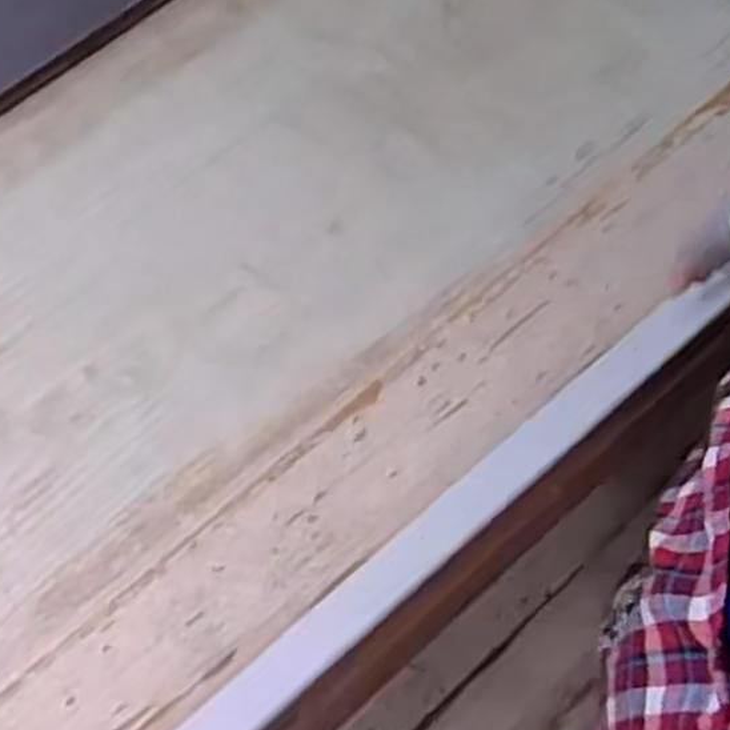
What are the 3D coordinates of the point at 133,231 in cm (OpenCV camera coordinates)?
(-19.3, -11.2, 80.8)

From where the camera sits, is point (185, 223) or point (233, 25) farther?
point (233, 25)

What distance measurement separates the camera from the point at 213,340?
75.0 centimetres

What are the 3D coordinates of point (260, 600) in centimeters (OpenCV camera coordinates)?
(-6.9, 15.4, 64.6)

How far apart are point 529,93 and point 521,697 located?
503mm

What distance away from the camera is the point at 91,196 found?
823 mm

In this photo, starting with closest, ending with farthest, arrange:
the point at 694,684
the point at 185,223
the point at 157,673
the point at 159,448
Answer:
1. the point at 694,684
2. the point at 157,673
3. the point at 159,448
4. the point at 185,223

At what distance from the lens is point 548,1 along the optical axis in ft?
2.956

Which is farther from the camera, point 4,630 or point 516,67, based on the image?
point 516,67

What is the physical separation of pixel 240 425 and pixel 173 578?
0.393 ft

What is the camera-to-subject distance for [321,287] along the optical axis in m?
0.768

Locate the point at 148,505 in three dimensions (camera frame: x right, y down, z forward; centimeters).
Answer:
(-15.3, 9.9, 68.9)

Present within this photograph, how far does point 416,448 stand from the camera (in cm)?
69.1

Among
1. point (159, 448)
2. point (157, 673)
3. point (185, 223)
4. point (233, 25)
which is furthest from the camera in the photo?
point (233, 25)

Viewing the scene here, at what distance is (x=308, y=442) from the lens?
0.700 metres

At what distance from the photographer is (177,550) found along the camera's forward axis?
661 mm

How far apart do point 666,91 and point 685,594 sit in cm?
61.6

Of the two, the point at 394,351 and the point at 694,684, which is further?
the point at 394,351

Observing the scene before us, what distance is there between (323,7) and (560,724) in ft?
2.130

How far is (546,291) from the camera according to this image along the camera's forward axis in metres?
0.745

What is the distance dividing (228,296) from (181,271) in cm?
4.8

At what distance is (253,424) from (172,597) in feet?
0.441

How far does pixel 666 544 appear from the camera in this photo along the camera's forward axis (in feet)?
1.177
